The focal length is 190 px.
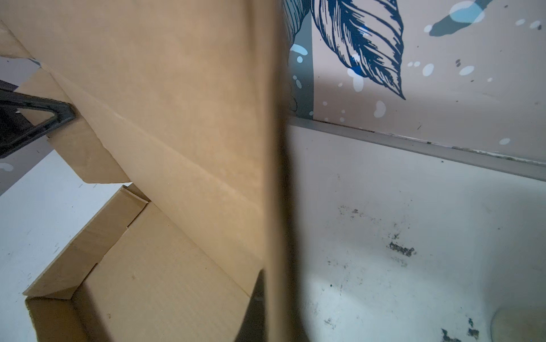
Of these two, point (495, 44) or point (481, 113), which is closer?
point (495, 44)

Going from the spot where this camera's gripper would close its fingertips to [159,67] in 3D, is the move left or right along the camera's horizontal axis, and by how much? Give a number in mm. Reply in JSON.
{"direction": "left", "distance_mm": 35}

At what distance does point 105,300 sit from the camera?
0.256 meters

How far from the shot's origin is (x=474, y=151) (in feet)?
0.952

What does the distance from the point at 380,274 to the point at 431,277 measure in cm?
5.1

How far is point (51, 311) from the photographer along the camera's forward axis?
240mm

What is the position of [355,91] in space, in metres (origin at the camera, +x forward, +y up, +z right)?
(0.314, 0.117, 0.137)

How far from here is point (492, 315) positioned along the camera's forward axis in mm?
185

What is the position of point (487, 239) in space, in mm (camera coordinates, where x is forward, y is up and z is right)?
(216, -75, 244)

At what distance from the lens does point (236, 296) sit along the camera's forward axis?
23.0 cm

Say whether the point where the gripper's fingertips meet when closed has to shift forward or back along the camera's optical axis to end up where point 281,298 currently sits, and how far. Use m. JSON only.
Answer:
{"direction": "back", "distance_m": 0.021}

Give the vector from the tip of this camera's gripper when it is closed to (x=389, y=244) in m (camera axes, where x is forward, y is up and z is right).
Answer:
(0.138, -0.037, 0.144)

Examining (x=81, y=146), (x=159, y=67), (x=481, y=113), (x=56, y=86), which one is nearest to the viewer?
(x=159, y=67)

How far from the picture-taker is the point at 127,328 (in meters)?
0.235

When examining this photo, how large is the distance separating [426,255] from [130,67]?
30.4cm

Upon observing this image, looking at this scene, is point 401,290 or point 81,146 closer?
point 401,290

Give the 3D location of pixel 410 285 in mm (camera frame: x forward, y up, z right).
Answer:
(209, -120, 151)

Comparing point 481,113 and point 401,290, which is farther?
point 481,113

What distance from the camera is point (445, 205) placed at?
24.2 centimetres

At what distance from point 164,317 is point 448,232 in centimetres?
35.5

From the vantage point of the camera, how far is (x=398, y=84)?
277mm

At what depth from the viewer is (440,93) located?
0.262 m

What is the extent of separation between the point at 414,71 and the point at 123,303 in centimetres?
48.1

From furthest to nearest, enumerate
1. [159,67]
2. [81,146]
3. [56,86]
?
[81,146] > [56,86] > [159,67]

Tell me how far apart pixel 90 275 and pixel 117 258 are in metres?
0.041

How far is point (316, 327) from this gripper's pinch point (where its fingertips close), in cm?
16.5

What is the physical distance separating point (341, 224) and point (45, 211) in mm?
562
